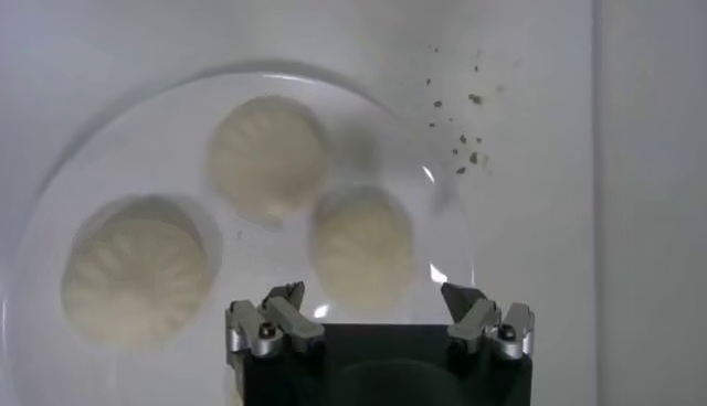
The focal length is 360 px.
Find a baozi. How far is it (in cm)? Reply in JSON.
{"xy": [361, 243], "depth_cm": 29.4}
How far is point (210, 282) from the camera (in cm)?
24.6
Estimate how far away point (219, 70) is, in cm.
27.2
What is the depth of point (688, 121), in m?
0.334
